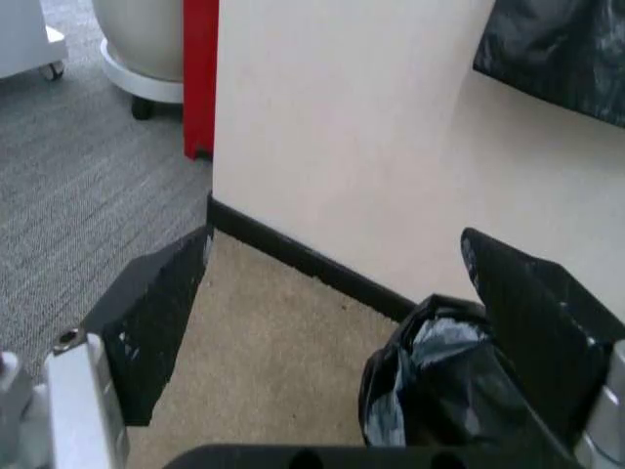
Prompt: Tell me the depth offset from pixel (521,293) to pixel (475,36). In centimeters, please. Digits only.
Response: 34.5

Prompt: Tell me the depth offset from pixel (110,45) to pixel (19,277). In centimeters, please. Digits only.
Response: -35.1

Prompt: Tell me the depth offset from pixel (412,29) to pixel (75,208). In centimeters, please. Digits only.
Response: 21.7

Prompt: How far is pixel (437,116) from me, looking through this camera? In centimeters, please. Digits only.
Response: 49.5

